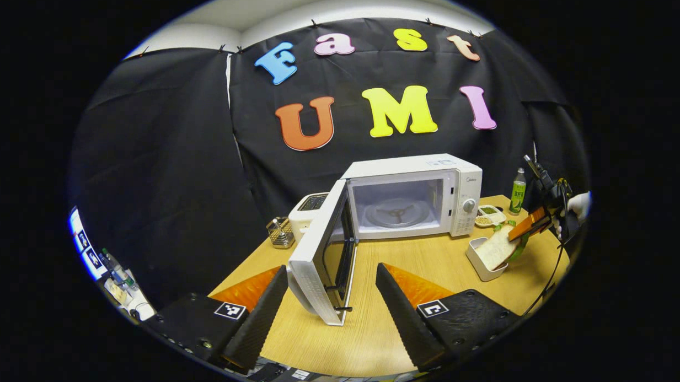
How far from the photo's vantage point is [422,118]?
28.46 inches

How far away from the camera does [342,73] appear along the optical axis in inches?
27.50

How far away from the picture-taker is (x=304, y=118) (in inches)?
30.72

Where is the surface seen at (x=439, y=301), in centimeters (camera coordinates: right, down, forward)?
(5.8, 7.1, 6.9)

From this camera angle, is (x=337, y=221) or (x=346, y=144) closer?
(x=337, y=221)

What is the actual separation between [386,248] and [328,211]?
30.0cm

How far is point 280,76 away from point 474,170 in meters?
0.977

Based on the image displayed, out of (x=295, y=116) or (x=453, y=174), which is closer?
(x=453, y=174)

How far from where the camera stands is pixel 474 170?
0.355 metres

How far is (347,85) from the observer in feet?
2.366

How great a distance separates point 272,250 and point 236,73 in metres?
1.118

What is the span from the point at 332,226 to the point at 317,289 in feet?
0.370

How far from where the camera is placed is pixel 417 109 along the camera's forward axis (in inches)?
28.14

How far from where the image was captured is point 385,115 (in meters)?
0.749

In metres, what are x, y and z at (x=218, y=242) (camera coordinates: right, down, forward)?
(-0.612, 0.293, 0.700)

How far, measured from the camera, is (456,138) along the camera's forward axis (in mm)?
700
